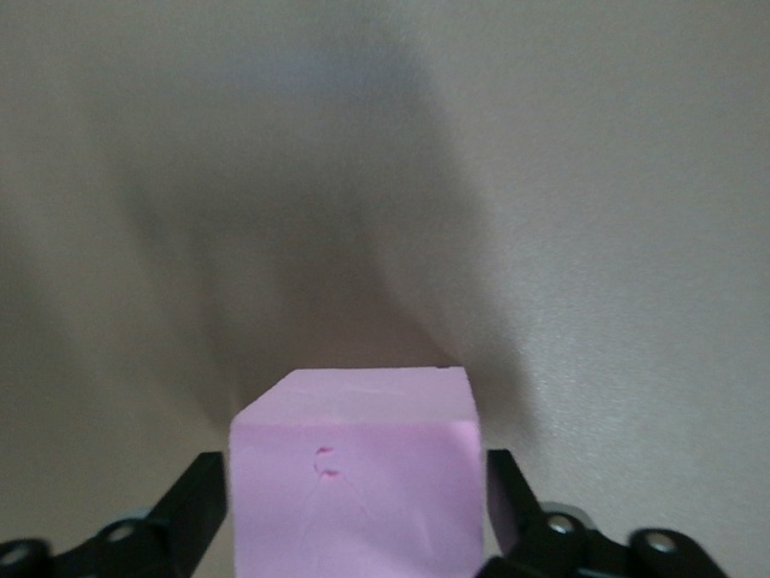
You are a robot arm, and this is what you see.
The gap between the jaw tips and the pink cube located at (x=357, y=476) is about 54 millimetres.
